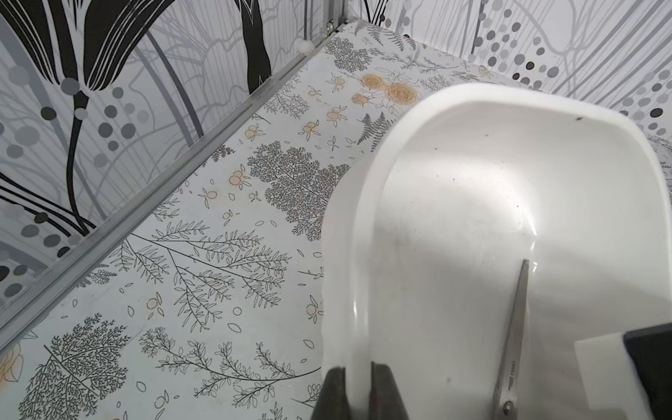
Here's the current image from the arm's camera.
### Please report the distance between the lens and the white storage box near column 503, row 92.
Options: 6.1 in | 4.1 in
4.1 in

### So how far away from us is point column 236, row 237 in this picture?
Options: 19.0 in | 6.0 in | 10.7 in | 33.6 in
10.7 in

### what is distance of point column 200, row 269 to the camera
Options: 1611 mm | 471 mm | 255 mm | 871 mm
255 mm

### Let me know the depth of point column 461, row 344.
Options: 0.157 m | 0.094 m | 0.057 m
0.157 m

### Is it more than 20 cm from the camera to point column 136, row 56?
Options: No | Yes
Yes

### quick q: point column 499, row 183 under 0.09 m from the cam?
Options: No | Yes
No

